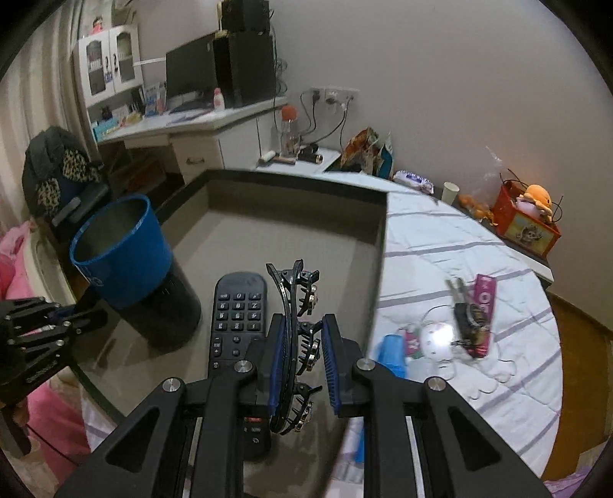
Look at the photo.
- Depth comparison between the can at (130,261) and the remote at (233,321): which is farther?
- the remote
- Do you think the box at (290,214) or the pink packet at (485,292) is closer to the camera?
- the pink packet
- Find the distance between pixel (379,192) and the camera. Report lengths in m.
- about 0.228 metres
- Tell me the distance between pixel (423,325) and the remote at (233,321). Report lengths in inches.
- about 6.3 inches
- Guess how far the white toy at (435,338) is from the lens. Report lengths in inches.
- about 6.9 inches
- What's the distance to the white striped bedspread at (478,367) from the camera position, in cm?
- about 15.0 centimetres
